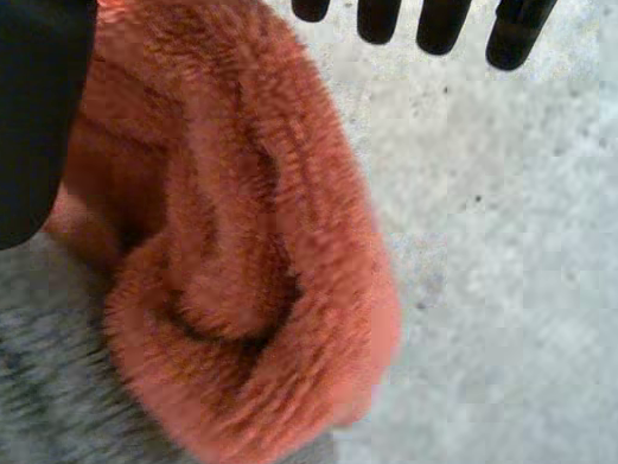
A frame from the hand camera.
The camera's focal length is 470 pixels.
Measured from the camera, the surface at x=411, y=214 is 55.1 centimetres away.
The z-distance from the camera to the surface at x=508, y=369 is 55.0 centimetres.
The z-distance from the camera to the surface at x=515, y=151 is 55.1 centimetres.
The estimated distance from the surface at x=515, y=151 to the surface at x=550, y=207 is 7.6 centimetres.
The camera is separated from the surface at x=394, y=415 by 55.1 centimetres.
The camera sees the surface at x=528, y=62 at a depth of 54.9 centimetres.
